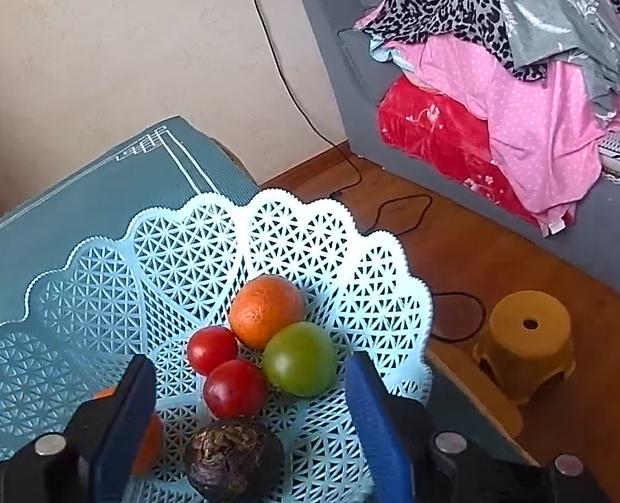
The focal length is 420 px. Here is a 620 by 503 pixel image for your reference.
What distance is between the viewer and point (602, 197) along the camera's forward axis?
848 millimetres

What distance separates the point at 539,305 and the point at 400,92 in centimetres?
90.4

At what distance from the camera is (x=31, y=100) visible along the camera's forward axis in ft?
3.878

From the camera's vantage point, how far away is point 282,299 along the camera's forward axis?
0.654ft

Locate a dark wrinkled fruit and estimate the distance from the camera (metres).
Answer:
[232,460], 0.141 metres

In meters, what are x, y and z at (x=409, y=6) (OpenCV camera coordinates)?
(0.375, -0.852, 1.276)

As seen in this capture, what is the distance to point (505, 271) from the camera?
44.59 inches

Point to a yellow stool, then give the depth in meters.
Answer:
(525,342), 0.794 meters

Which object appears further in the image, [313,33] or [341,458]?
[313,33]

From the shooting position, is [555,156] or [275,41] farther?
[275,41]

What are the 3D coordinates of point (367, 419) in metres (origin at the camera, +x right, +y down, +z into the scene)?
(0.015, 0.041, 0.097)

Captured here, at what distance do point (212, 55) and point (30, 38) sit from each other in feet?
2.262

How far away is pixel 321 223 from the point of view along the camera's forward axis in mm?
224

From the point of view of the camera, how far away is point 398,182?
1633 millimetres

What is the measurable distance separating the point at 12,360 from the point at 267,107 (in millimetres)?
1610

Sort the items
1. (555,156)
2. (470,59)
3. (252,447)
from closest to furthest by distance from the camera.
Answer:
(252,447)
(555,156)
(470,59)

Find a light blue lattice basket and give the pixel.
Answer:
(132, 273)

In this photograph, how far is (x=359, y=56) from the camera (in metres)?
1.481

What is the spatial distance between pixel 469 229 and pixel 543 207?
339mm

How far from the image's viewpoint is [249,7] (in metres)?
1.432
